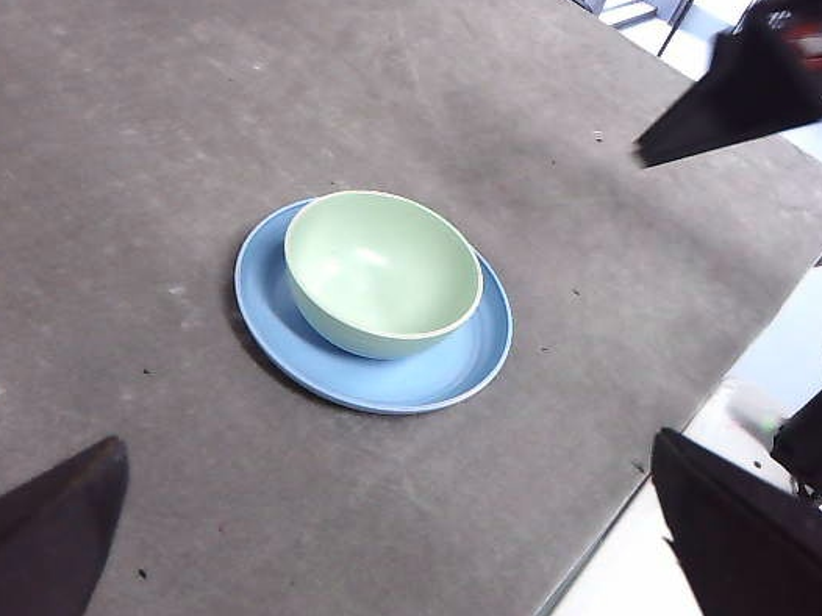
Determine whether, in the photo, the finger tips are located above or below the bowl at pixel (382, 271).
below
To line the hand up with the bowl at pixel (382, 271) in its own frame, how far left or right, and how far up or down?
left by 1.0 cm and down by 11.1 cm
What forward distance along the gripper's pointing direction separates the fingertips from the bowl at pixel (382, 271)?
40.6 cm
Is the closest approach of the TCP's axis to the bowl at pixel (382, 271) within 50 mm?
nope
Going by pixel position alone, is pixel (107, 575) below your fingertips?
yep
